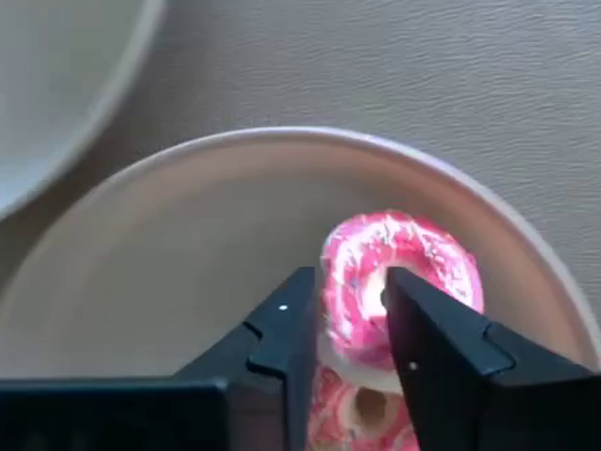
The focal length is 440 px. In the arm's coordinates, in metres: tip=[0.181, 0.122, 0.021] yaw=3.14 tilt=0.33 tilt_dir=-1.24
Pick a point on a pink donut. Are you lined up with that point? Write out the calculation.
Pink donut: at (429, 249)
Spot straight below the gripper: (360, 283)
Error right in the image: about 0.016 m
Error up in the image: about 0.009 m
Image right, in the arm's axes = (cos(yaw), sin(yaw)) = (cos(3.14), sin(3.14)) = (-1.000, 0.002)
Image up, in the arm's axes = (-sin(yaw), cos(yaw)) = (-0.002, -1.000)
Move = error right * image right + error up * image up = 0.016 * (-1.000, 0.002) + 0.009 * (-0.002, -1.000) = (-0.016, -0.009) m
Goal = tip + move = (0.181, 0.122) + (-0.016, -0.009) = (0.165, 0.113) m
Length of the move = sqrt((-0.016)^2 + (-0.009)^2) = 0.018 m
Lined up (within 0.02 m)? 0.018 < 0.02, so yes
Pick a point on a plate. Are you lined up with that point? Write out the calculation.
Plate: at (146, 262)
Spot straight below the gripper: (360, 283)
Error right in the image: about -0.063 m
Error up in the image: about 0.002 m
Image right, in the arm's axes = (cos(yaw), sin(yaw)) = (cos(3.14), sin(3.14)) = (-1.000, 0.002)
Image up, in the arm's axes = (-sin(yaw), cos(yaw)) = (-0.002, -1.000)
Move = error right * image right + error up * image up = -0.063 * (-1.000, 0.002) + 0.002 * (-0.002, -1.000) = (0.063, -0.002) m
Goal = tip + move = (0.181, 0.122) + (0.063, -0.002) = (0.244, 0.120) m
Length of the move = sqrt(0.063^2 + (-0.002)^2) = 0.063 m
Lined up (within 0.02 m)? 0.063 >= 0.02, so no
